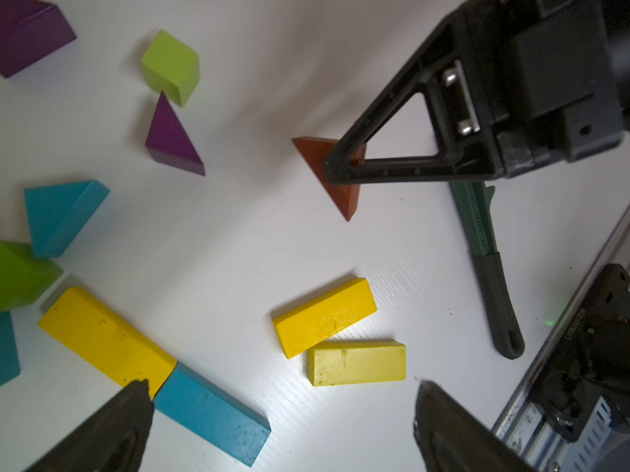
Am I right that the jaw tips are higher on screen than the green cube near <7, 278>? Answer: No.
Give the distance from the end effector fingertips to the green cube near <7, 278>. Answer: The straight-line distance between the gripper tips and the green cube near <7, 278> is 18.5 centimetres.
